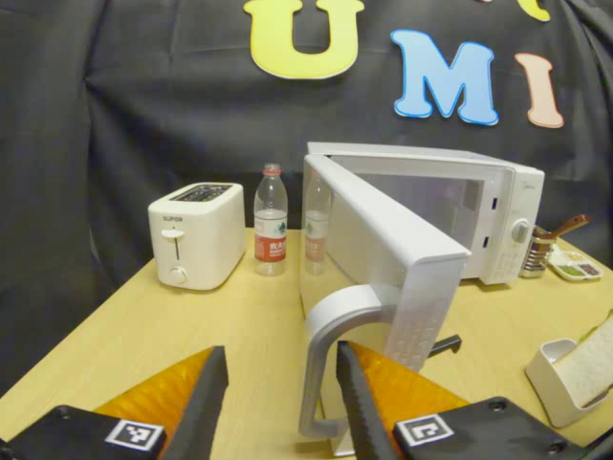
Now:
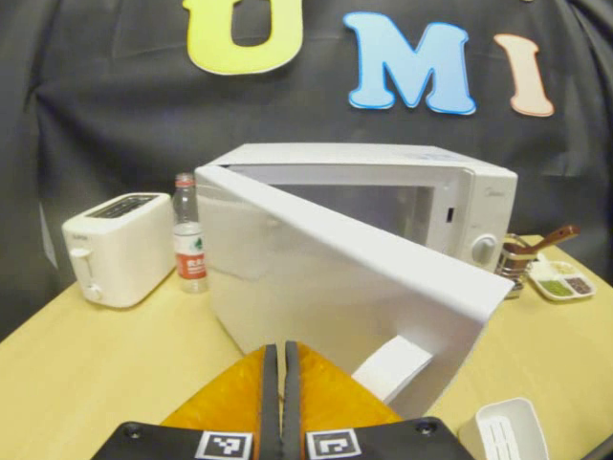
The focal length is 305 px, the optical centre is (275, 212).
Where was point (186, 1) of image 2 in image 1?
[248, 5]
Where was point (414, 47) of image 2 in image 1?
[449, 63]
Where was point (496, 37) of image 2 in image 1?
[517, 56]
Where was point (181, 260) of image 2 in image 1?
[263, 243]
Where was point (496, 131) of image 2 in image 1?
[515, 140]
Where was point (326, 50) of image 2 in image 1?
[375, 62]
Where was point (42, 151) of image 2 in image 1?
[89, 141]
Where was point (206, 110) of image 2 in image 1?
[268, 109]
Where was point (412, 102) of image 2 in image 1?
[447, 113]
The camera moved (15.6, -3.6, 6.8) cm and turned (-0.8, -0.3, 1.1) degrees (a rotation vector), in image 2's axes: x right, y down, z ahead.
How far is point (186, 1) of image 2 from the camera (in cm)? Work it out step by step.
Match in image 1: (248, 5)
Lens distortion: too large to triangulate
Depth ≈ 63.9 cm
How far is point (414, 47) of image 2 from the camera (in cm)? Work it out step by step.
Match in image 1: (449, 63)
Lens distortion: too large to triangulate
Depth ≈ 65.0 cm
